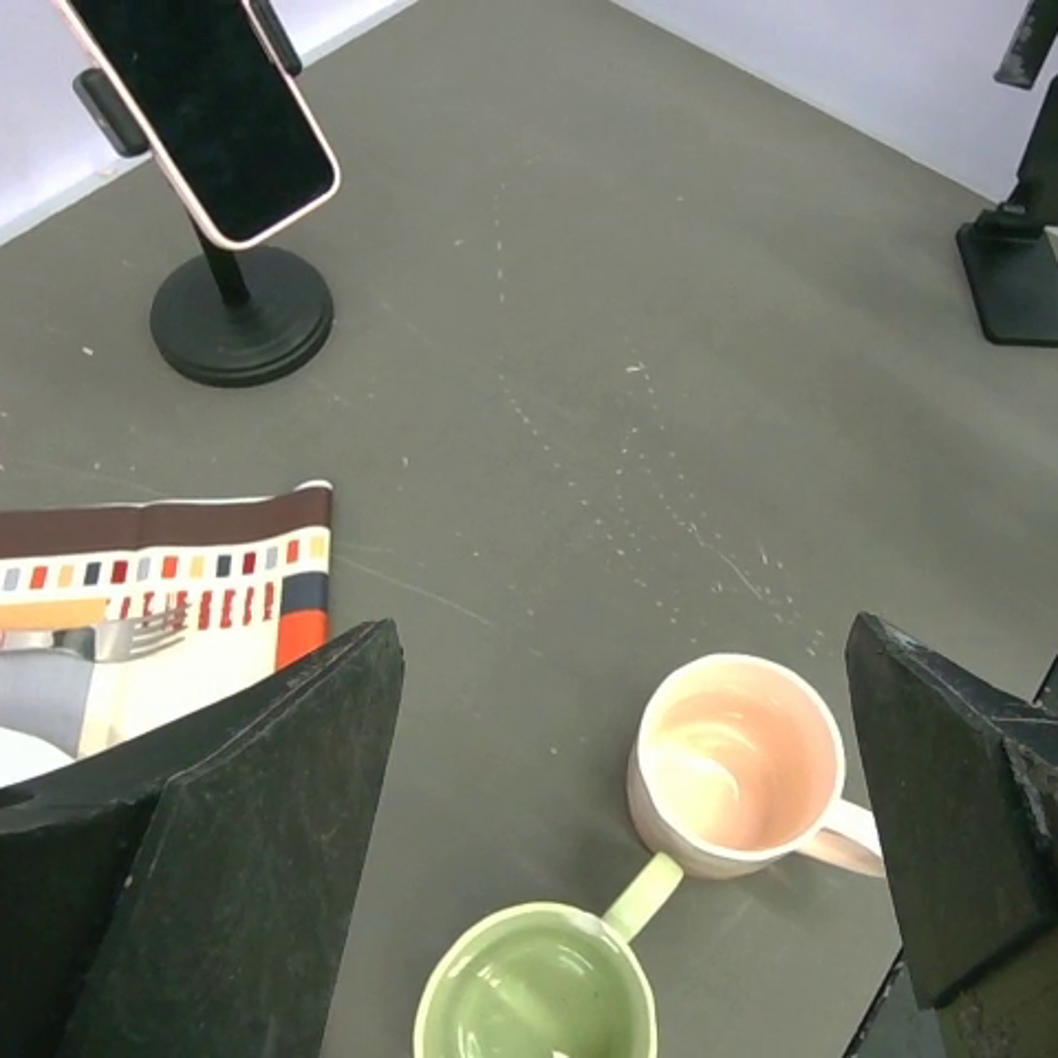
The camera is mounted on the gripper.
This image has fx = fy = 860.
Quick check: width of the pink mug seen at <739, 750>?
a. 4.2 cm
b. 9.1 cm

b.

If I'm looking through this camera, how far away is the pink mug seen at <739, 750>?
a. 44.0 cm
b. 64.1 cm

a.

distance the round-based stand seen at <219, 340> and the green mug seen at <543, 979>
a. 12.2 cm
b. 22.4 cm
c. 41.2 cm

c.

